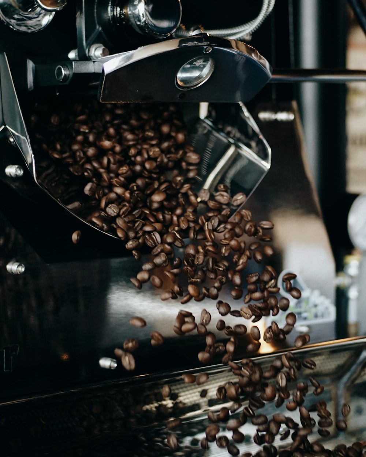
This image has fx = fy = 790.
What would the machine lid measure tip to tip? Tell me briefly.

115 mm end to end.

